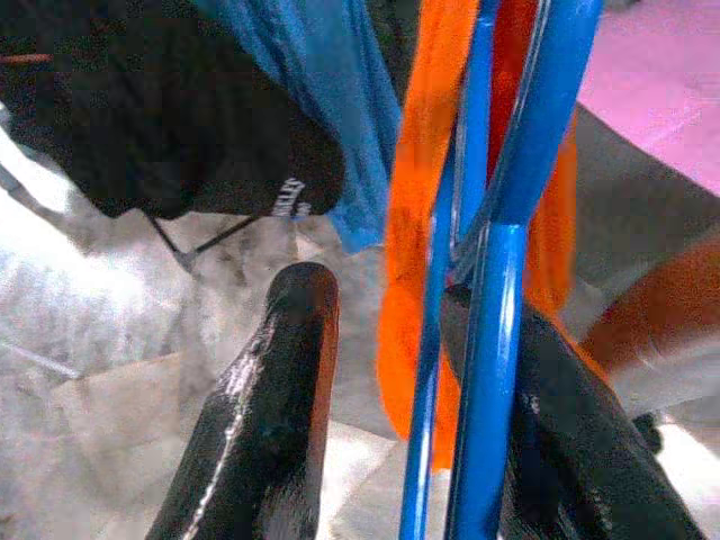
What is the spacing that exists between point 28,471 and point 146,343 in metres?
0.33

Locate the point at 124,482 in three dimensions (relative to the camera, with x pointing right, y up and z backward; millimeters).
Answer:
(-476, -418, -901)

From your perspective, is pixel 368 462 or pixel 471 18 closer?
pixel 471 18

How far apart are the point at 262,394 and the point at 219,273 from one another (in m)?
1.19

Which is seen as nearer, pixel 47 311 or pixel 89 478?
pixel 89 478

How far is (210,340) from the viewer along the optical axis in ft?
3.50

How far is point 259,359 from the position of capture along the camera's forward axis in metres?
0.07

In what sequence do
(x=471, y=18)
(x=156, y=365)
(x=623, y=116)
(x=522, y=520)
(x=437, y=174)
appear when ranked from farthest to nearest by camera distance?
1. (x=156, y=365)
2. (x=623, y=116)
3. (x=437, y=174)
4. (x=471, y=18)
5. (x=522, y=520)

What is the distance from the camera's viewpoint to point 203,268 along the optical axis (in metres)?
1.22

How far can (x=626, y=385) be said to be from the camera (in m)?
0.35

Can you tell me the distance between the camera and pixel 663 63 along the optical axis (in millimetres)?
628

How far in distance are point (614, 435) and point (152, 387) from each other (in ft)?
3.64

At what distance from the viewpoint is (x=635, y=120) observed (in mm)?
579

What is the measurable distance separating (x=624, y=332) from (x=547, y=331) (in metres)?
0.32

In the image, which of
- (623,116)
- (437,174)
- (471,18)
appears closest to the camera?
(471,18)

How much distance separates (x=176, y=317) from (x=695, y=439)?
1077 mm

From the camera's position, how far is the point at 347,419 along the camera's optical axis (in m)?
0.89

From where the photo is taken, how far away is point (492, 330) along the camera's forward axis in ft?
0.22

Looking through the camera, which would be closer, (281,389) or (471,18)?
(281,389)

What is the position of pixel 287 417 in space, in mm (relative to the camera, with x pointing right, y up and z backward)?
(-10, -20, -61)

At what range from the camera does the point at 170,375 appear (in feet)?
3.37

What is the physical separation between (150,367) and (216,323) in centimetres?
17.5

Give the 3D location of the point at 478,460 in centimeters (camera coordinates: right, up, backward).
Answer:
(1.6, -2.7, -6.5)
